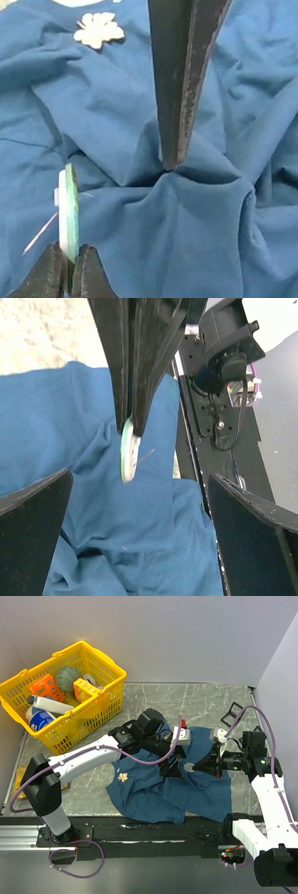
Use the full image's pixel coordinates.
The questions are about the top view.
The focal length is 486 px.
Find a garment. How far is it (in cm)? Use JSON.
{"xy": [276, 225], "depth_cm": 28.2}
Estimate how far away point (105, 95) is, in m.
0.359
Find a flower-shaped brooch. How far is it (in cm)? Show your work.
Position in the image: (99, 27)
Endpoints: (75, 40), (116, 21)
Apparent size = √((116 − 75)² + (40 − 21)²) = 45 px
True size ≈ 4.1 cm
Distance from the camera = focal length × true size / apparent size = 486 × 4.1 / 45 = 44.3 cm
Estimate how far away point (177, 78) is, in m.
0.140
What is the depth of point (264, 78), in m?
0.378
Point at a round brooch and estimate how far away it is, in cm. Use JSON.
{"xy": [70, 213], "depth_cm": 14.1}
